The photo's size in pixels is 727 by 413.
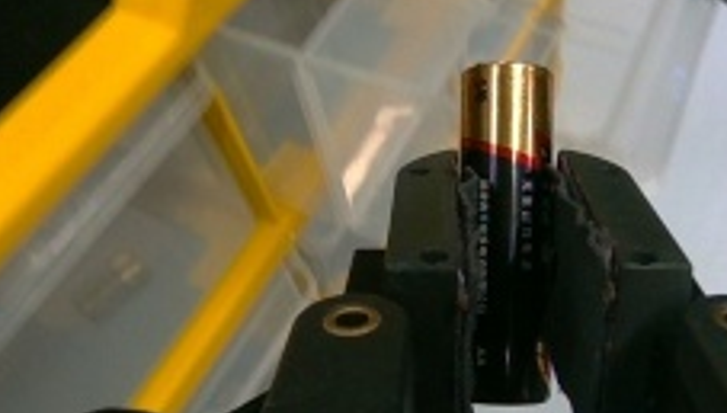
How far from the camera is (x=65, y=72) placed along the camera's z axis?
138mm

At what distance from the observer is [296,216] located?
224mm

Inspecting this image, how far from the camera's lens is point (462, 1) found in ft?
0.759

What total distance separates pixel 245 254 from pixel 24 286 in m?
0.087

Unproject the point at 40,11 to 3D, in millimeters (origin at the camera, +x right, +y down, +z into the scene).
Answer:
(-66, -40, 149)

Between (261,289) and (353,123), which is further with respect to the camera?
(261,289)

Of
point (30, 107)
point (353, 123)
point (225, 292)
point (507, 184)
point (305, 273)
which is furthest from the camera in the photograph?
point (305, 273)

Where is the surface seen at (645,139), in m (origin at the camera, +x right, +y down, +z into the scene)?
(0.055, -0.013, 0.130)

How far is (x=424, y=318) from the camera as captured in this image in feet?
0.250

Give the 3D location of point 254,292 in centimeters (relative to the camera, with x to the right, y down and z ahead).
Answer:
(-3.3, 2.7, 22.0)

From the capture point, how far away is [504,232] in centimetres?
9.7

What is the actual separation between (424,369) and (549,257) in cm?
3.0

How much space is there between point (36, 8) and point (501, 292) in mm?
115

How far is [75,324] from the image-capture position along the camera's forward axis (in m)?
0.167

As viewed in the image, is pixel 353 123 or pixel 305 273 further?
pixel 305 273

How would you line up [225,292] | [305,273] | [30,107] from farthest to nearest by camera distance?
[305,273], [225,292], [30,107]

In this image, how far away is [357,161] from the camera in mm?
177

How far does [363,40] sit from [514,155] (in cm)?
8.8

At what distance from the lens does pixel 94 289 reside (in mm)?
168

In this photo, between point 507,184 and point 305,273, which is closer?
point 507,184

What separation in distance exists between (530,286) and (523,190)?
1.4cm

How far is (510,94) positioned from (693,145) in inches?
16.52

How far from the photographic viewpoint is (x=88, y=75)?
0.137 m
